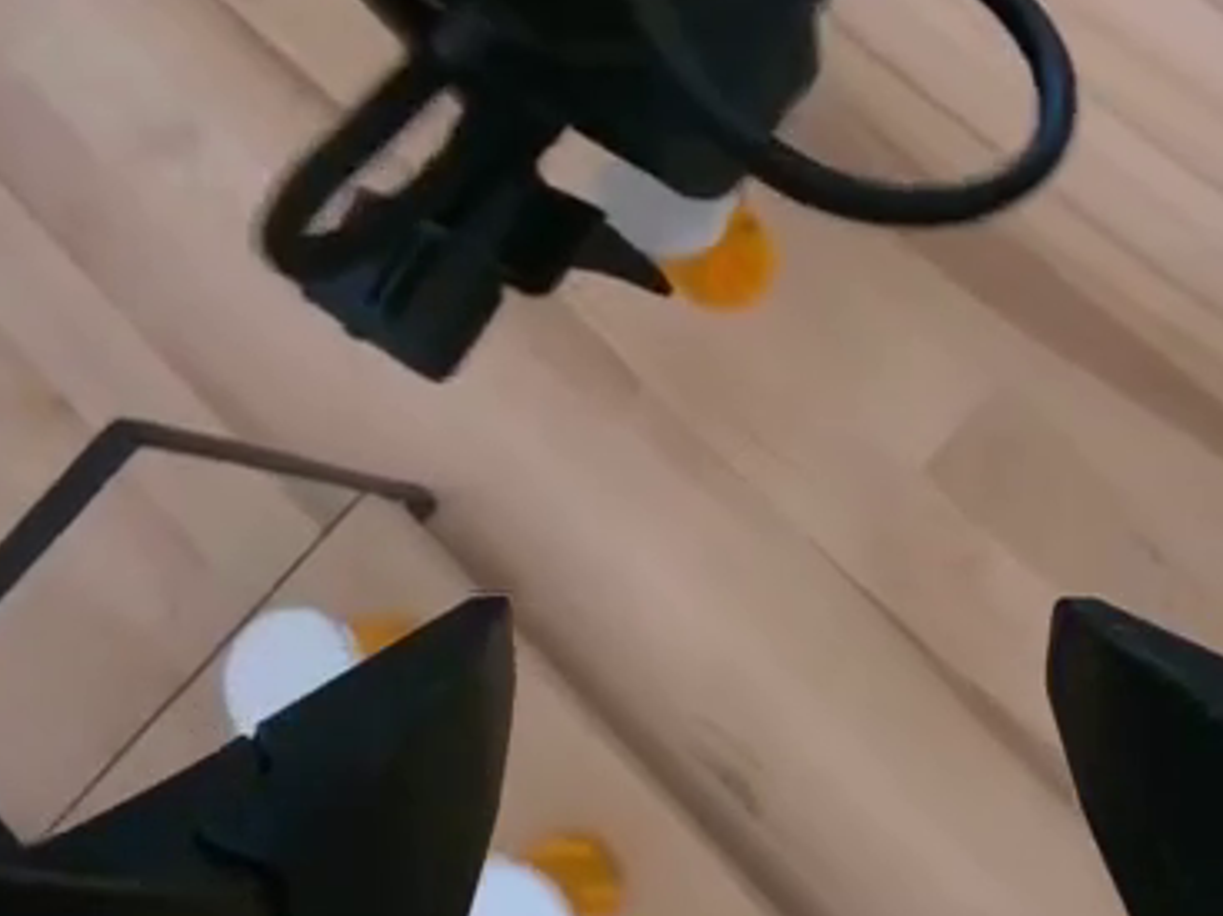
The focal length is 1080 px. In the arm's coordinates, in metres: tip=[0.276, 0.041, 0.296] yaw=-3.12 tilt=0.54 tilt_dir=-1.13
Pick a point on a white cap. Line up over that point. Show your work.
White cap: pixel (288, 651)
Spot straight below the gripper: (911, 609)
Offset right in the image: about -0.184 m
Offset up in the image: about -0.014 m
Image right, in the arm's axes = (cos(yaw), sin(yaw)) = (cos(-3.12), sin(-3.12)) = (-1.000, -0.022)
Image up, in the arm's axes = (-sin(yaw), cos(yaw)) = (0.022, -1.000)
Move = offset right * image right + offset up * image up = -0.184 * (-1.000, -0.022) + (-0.014) * (0.022, -1.000) = (0.184, 0.018) m
Goal = tip + move = (0.276, 0.041) + (0.184, 0.018) = (0.460, 0.059) m
Distance to move = sqrt(0.184^2 + 0.018^2) = 0.185 m
Already lined up (within 0.02 m)? 0.185 >= 0.02, so no
